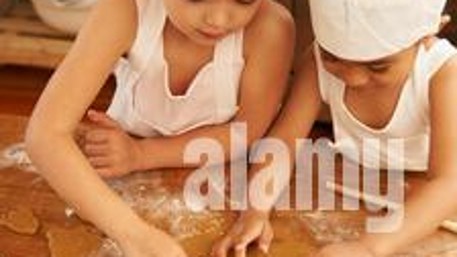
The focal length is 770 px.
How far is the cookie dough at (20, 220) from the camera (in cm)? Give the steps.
Endpoints: (1, 221), (39, 221)
Physical span ≈ 4.5 cm
Span in pixels = 39 − 1 = 38 px
Depth = focal length × physical span / span in pixels = 770 × 4.5 / 38 = 91.2 cm
